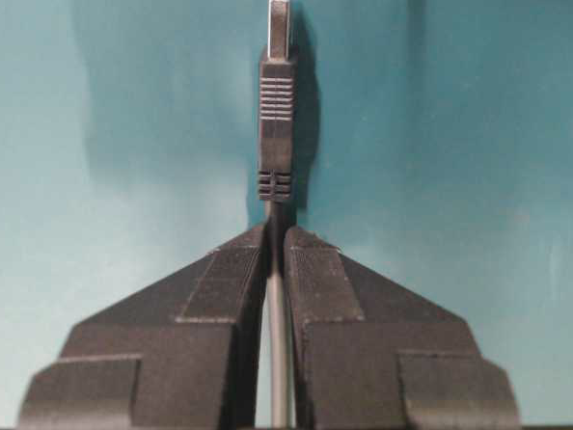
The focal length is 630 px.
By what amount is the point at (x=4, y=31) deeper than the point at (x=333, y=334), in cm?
Depth difference is 5.5 cm.

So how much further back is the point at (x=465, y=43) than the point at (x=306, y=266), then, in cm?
The gap is 2.1 cm.

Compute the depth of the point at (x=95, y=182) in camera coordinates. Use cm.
Approximately 15.3 cm.

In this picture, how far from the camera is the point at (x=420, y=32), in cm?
Roughly 13.6 cm.

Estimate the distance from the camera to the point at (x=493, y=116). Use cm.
Estimated at 14.4 cm.

